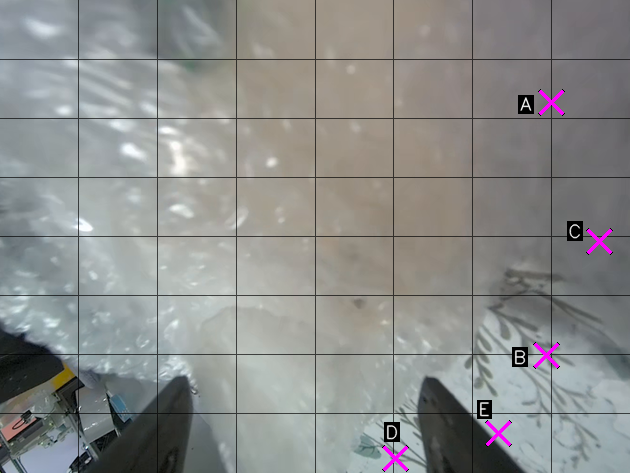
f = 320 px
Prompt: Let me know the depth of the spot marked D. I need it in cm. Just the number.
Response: 18.1

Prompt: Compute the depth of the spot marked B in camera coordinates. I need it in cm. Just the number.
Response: 10.8

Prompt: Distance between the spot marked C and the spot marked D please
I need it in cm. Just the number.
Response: 14.9

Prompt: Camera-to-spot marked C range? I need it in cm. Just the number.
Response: 8.6

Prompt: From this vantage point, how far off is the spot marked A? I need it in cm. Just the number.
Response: 7.8

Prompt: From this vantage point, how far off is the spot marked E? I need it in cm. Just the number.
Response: 13.3

